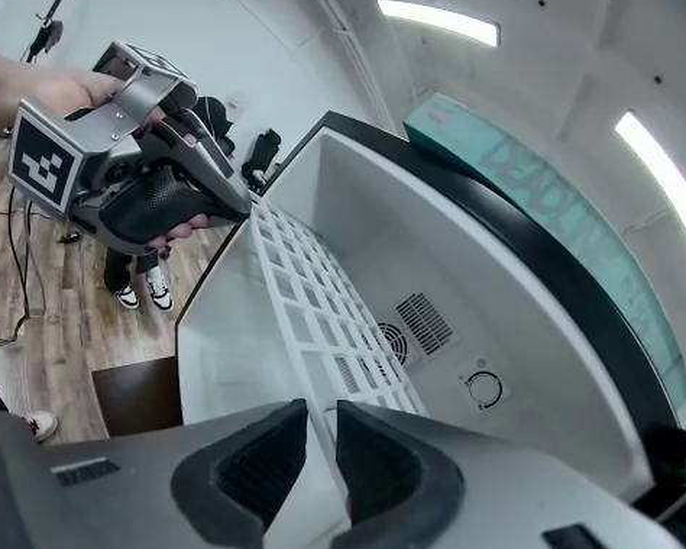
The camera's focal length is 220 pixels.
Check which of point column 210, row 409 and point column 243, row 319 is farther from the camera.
point column 243, row 319
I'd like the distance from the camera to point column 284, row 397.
39.9 centimetres
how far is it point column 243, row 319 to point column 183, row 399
18.4 centimetres
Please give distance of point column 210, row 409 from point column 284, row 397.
15.8 centimetres
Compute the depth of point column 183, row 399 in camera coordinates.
26.0 centimetres
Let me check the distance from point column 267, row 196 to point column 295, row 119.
382.5 centimetres
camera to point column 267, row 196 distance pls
26.5 centimetres
